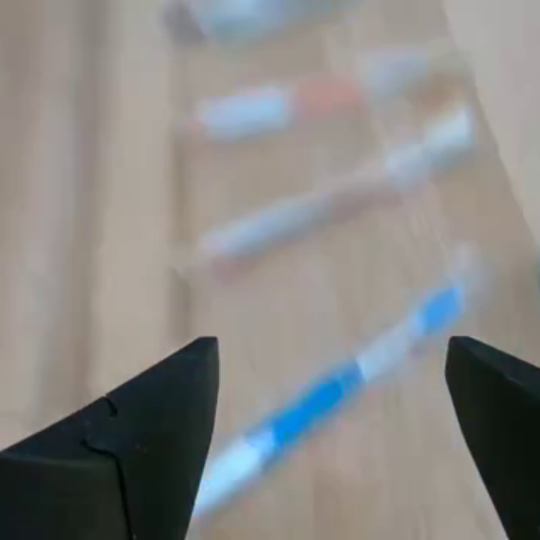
Input: Should the TCP slide left or right to align with the toothbrush at (228, 246)? Tell me briefly.
Output: The toothbrush at (228, 246) lies to the gripper's left.
Input: how far ahead along the gripper direction is the toothbrush at (228, 246)
Use a full sentence.
Output: The toothbrush at (228, 246) lies ahead of the gripper tips, along the gripper axis, by 14.9 cm.
